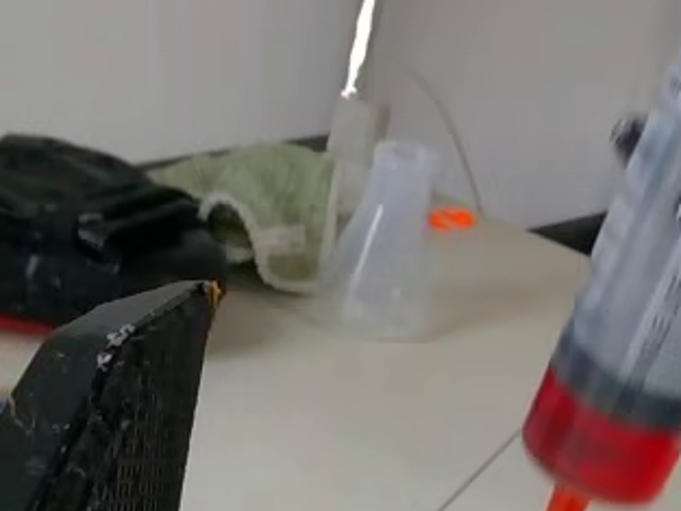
- Give the range difference of the spot at (508, 235) relative to the spot at (677, 422).
(A) 67 cm
(B) 128 cm
- A
- Give the range difference of the spot at (462, 496) relative to the spot at (612, 307).
(A) 28 cm
(B) 14 cm
- A
- Give the range difference of the spot at (294, 198) relative to the spot at (645, 331).
(A) 51 cm
(B) 31 cm
- A
- Compute the depth of the spot at (384, 316) in camera coordinates.
(A) 62 cm
(B) 113 cm
- A
